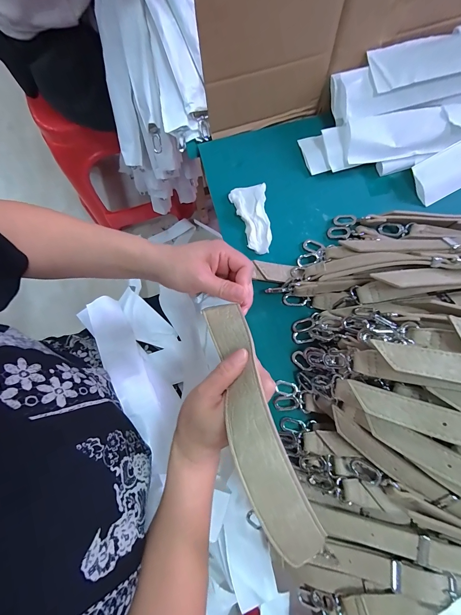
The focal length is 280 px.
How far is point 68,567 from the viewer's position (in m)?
0.173

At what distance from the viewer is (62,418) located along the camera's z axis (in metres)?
0.216

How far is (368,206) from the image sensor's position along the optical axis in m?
0.388

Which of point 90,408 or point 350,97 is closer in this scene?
point 90,408

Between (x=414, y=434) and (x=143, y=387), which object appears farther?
(x=143, y=387)

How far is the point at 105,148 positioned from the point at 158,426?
28.77 inches

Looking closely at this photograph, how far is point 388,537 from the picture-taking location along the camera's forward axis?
274mm

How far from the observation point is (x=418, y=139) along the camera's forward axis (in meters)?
0.376

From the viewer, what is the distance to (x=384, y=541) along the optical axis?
275 millimetres

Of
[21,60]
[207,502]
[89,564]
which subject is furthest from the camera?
[21,60]

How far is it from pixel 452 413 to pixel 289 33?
0.415 m

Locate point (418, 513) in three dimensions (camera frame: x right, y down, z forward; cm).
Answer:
(16.9, 18.5, 24.9)

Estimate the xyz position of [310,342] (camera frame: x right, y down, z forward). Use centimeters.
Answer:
(10.0, 4.4, 34.8)

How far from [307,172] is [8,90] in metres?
1.513

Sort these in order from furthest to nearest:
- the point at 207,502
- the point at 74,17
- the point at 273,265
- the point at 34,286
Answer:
the point at 34,286
the point at 74,17
the point at 273,265
the point at 207,502

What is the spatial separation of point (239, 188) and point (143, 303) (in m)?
0.241

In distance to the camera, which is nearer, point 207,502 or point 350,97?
point 207,502

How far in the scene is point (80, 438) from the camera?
0.218 m

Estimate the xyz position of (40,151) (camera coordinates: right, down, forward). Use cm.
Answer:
(-93.6, -76.5, 136.7)

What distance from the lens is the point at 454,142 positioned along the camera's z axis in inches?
14.89

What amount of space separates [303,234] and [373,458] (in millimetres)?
274

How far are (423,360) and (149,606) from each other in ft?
0.996

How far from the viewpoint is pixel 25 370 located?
211 millimetres
